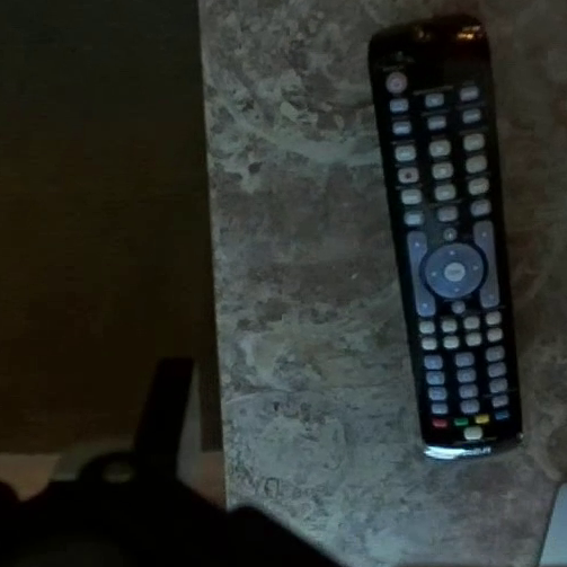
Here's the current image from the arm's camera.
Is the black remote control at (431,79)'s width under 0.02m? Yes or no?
no

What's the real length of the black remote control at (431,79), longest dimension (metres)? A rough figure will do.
0.20m

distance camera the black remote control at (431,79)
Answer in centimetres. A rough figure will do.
32cm

